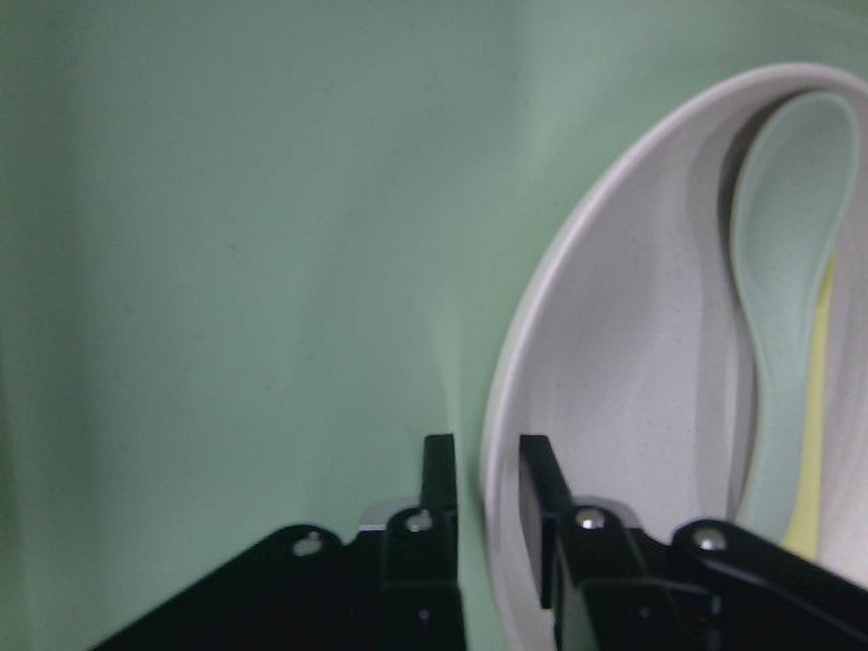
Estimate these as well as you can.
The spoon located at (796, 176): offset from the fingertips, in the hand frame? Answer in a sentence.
To touch the spoon located at (796, 176), the robot must shift its gripper 0.094 m to the right, 0.075 m up and 0.052 m forward.

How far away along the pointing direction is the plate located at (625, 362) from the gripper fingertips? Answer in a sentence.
Projected onto the approach axis, the distance from the fingertips to the plate located at (625, 362) comes to 0.023 m.

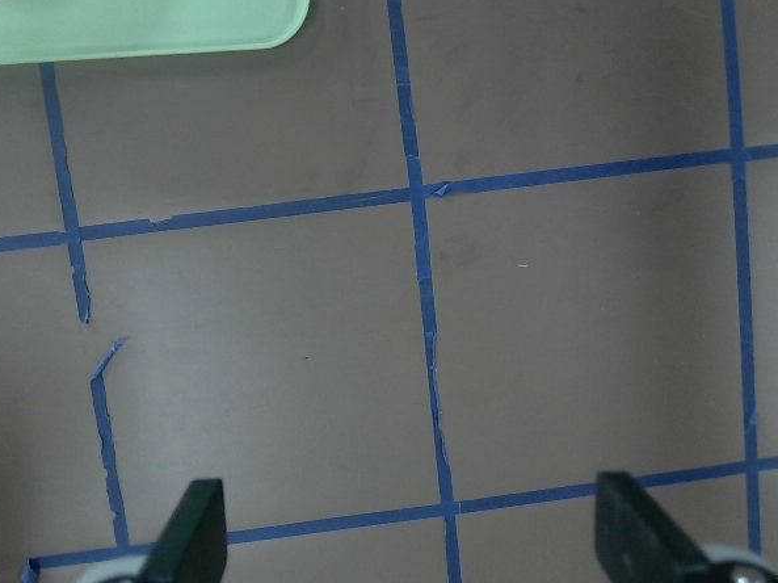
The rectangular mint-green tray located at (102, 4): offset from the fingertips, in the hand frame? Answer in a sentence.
To touch the rectangular mint-green tray located at (102, 4), the robot must shift its gripper 0.189 m to the left, 0.210 m up and 0.271 m forward.

